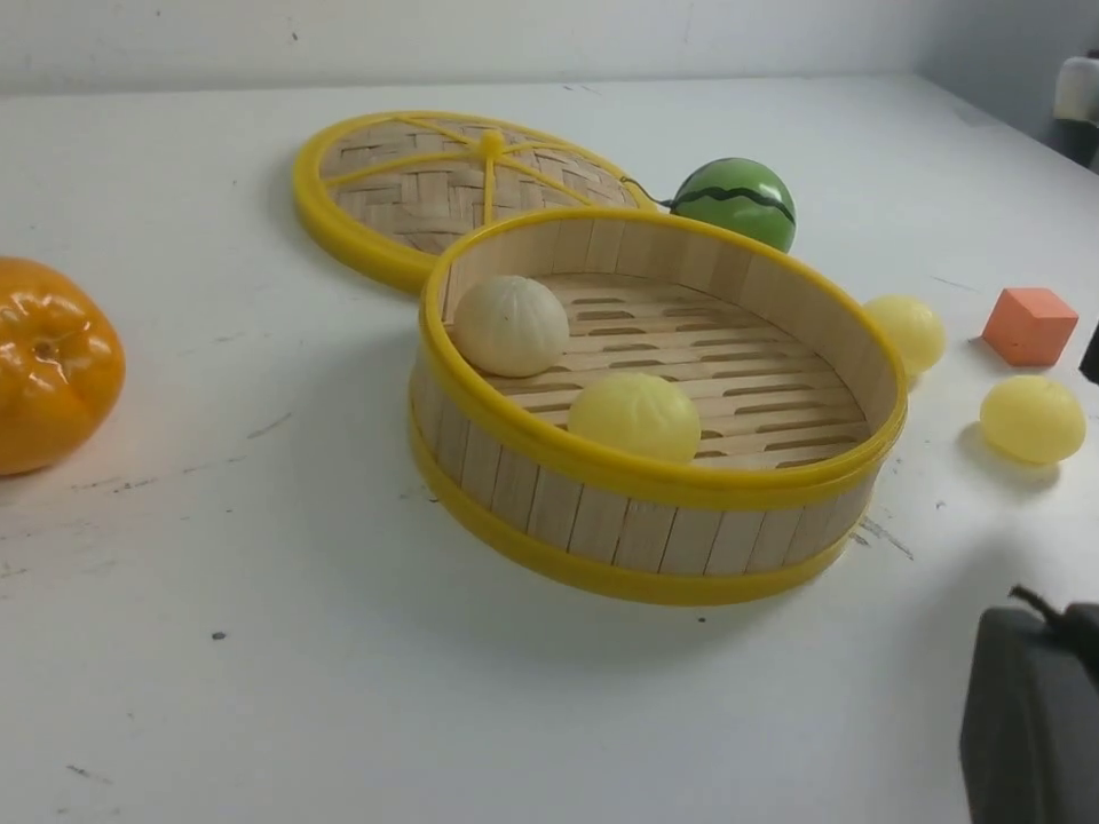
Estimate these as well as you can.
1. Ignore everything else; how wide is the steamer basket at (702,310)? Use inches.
7.5 inches, roughly.
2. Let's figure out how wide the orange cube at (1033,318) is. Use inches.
It's about 1.8 inches across.
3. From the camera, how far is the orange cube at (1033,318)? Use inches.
23.8 inches from the camera.
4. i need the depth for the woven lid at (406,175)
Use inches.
Maybe 22.8 inches.
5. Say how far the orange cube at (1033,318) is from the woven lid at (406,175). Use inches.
Close to 14.5 inches.
